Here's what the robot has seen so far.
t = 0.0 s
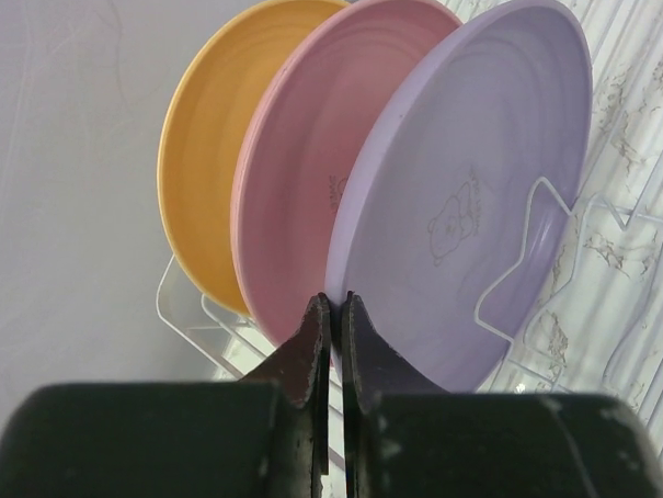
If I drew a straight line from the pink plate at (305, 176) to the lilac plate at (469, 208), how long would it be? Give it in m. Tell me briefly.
Close to 0.081 meters.
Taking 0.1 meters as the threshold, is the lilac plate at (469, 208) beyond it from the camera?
Yep.
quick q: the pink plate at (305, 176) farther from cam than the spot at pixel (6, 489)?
Yep.
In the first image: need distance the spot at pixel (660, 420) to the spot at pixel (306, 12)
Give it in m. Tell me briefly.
Somewhere around 0.298 meters.
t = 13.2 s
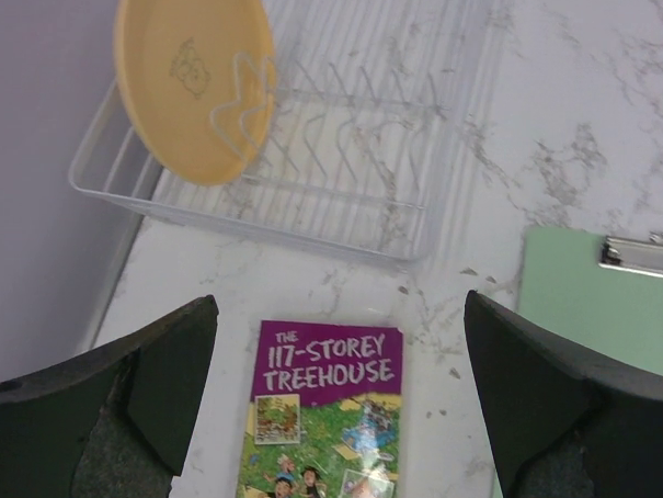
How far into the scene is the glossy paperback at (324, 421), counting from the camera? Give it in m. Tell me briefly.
Looks like 0.346 meters.
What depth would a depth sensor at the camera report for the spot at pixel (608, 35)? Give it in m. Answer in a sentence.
It's roughly 0.442 meters from the lens.
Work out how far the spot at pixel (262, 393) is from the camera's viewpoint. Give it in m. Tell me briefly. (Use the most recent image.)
Depth: 0.364 meters.
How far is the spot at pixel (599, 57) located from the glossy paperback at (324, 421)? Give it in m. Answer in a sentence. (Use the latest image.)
That's roughly 0.452 meters.
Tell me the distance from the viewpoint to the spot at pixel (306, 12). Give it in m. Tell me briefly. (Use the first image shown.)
Roughly 0.234 meters.
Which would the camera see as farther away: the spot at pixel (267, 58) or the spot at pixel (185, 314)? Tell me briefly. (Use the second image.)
Probably the spot at pixel (267, 58).
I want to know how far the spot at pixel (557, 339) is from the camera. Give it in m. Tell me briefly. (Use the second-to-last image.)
Somewhere near 0.269 meters.
